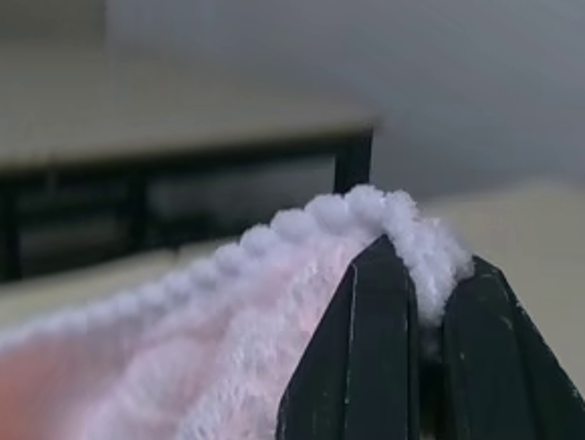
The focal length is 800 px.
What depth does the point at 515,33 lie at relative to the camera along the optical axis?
152.9 cm

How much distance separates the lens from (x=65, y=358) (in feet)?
0.485

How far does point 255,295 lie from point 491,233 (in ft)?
2.730

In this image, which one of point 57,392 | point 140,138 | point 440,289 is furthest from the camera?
point 140,138

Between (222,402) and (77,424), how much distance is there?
3.5 centimetres

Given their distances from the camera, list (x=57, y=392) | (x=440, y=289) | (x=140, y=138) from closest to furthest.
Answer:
(x=440, y=289), (x=57, y=392), (x=140, y=138)

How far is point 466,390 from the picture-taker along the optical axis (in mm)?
89

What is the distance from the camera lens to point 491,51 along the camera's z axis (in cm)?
158.3

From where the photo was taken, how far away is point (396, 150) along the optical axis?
6.075ft

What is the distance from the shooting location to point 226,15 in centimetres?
230.4

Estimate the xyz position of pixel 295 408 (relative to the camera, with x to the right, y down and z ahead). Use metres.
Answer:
(0.001, 0.021, 0.089)

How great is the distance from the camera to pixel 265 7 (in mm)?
2158

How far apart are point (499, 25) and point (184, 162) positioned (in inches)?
27.99

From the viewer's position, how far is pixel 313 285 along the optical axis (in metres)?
0.134

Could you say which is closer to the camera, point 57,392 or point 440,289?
point 440,289

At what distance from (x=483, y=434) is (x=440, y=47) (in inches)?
66.10

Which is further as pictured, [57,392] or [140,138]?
[140,138]

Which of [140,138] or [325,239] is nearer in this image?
[325,239]

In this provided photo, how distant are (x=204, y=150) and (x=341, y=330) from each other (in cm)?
119.5

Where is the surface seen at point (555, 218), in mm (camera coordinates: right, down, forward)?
(337, -1, 997)

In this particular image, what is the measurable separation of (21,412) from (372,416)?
8.7cm

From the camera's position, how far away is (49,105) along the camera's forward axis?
4.823 feet

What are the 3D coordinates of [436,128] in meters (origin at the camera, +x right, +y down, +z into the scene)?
(0.321, -0.202, 1.739)
